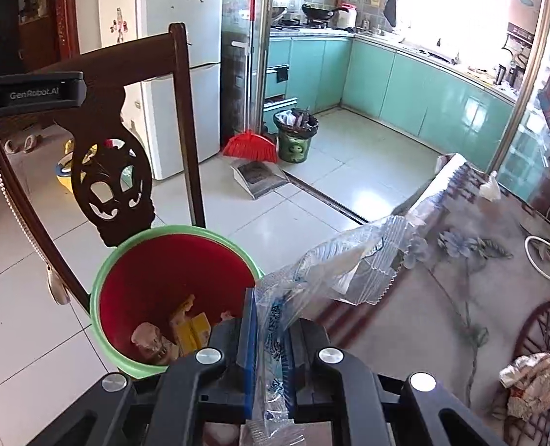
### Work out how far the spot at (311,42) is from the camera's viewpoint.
~1.95 m.

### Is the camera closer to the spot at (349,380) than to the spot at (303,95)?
Yes.

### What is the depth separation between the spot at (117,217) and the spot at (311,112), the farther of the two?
~1.94 m.

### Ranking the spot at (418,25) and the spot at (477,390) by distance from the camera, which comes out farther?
The spot at (418,25).

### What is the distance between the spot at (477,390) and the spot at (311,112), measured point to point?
~2.51 m.

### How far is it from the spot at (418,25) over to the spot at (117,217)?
~3.05 m.

